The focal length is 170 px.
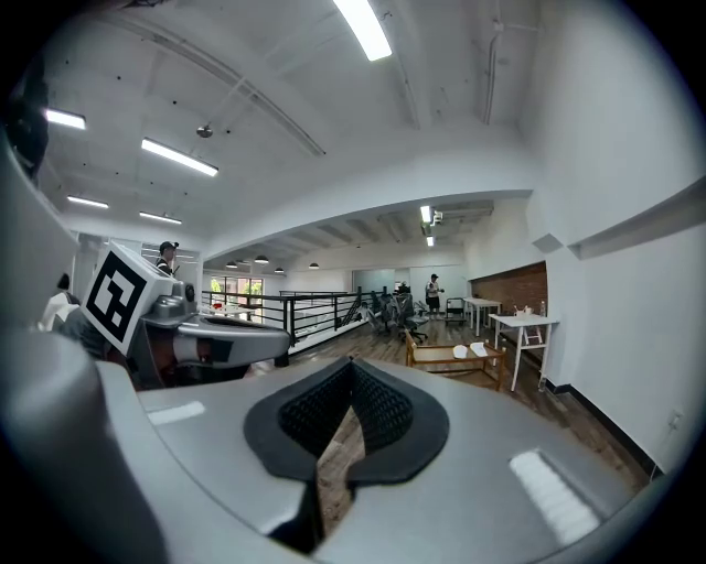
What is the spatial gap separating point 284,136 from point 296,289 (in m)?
4.64

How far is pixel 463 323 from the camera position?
4.57 metres

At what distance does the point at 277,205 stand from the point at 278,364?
2.76 metres

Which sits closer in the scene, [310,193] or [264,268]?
[310,193]

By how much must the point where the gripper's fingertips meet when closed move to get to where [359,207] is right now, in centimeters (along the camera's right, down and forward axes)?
(9.1, -93.0, 194.8)

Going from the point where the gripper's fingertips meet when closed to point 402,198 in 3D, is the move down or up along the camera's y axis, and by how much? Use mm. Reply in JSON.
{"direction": "up", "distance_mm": 949}

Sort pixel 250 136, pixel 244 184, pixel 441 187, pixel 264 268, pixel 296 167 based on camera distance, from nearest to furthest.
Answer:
pixel 441 187
pixel 250 136
pixel 296 167
pixel 244 184
pixel 264 268

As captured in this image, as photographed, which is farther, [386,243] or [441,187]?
[386,243]

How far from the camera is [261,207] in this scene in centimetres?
315.5

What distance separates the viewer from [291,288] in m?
5.74

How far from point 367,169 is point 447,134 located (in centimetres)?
113.9

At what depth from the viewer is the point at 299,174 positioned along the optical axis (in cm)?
267.2

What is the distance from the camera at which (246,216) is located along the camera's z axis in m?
3.45

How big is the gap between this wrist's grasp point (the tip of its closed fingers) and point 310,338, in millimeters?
3498

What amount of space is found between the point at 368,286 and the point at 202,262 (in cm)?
601.2

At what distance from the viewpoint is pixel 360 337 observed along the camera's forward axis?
3723mm

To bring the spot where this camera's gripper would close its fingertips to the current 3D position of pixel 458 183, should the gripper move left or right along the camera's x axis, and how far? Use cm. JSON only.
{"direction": "right", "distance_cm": 116.4}

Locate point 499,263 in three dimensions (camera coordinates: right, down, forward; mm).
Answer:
(3046, -243, 2800)

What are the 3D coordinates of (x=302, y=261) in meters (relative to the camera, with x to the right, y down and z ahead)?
(-1.840, -0.516, 5.998)

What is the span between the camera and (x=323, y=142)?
7.486 ft

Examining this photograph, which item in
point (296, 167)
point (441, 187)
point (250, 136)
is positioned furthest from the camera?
point (296, 167)

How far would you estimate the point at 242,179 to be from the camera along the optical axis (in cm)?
305.3

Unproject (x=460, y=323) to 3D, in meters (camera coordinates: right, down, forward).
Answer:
(3.376, 1.499, 4.572)

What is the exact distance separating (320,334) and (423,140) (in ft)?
13.36

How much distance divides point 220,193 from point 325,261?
4.00 m

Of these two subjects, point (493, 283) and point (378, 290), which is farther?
point (378, 290)

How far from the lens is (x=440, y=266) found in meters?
5.61
